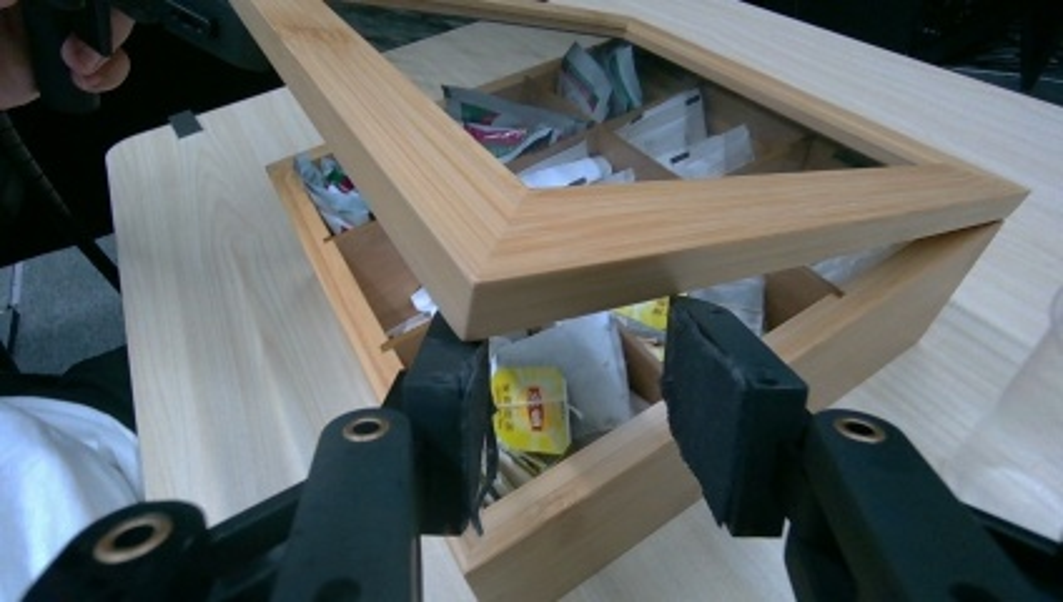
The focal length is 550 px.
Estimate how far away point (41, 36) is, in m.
0.251
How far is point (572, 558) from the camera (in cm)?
17.3
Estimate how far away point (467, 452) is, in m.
0.072
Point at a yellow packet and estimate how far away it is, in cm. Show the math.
Location: (530, 395)
Opposite edges: (527, 366), (534, 451)
Size in pixels = √((534 − 527)² + (451 − 366)²) = 85 px
Physical size ≈ 2.8 cm
Distance from the camera = focal length × physical size ÷ size in pixels = 550 × 2.8 ÷ 85 = 18.1 cm
